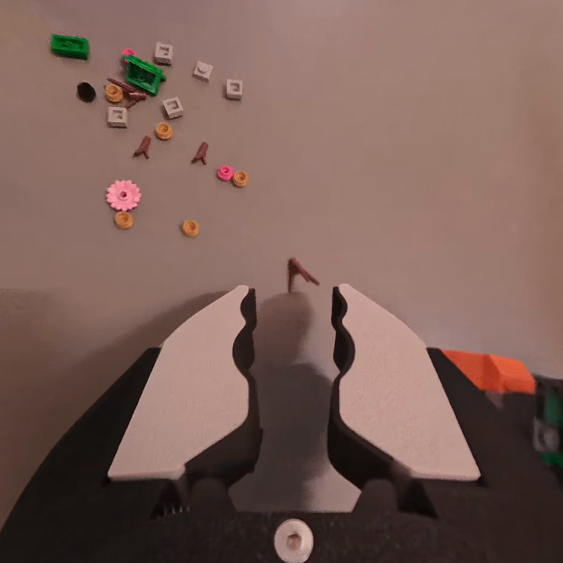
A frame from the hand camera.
> Which is the closer of the two, the orange plate at pixel (495,370) or the flat plate at pixel (69,46)?
the orange plate
> Which of the point at (303,94) or the point at (436,516) is the shorter distance from the camera?
the point at (436,516)
> What depth would a depth sensor at the camera report for the grey table at pixel (389,97)? (Unit: meters)
0.198 metres
> Calculate the distance from the point at (489,3) to the orange plate at pixel (495,370). (Unit: meters)
0.237 metres
